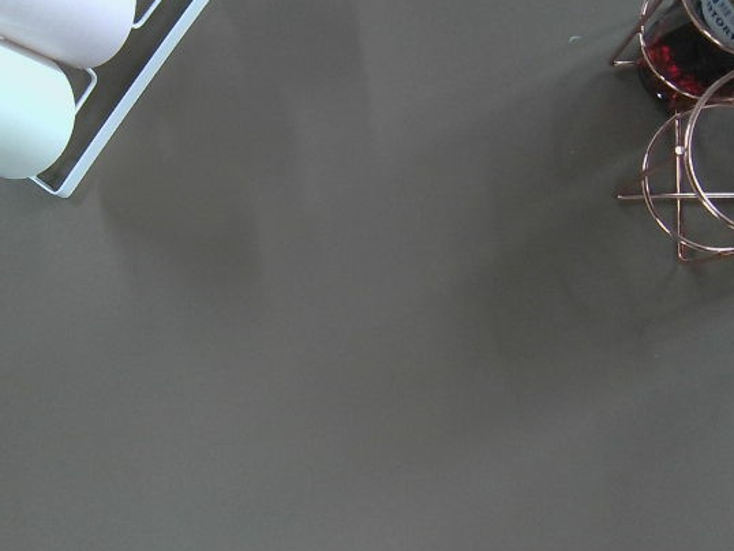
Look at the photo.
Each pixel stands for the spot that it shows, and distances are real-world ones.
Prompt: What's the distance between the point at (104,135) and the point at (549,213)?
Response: Somewhere around 12.4 inches.

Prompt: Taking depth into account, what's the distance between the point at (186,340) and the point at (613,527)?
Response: Around 12.1 inches, point to point.

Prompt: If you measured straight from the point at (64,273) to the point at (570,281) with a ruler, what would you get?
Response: About 13.8 inches apart.

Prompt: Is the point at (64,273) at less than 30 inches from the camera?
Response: yes

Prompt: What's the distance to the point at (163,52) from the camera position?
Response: It's 17.9 inches away.

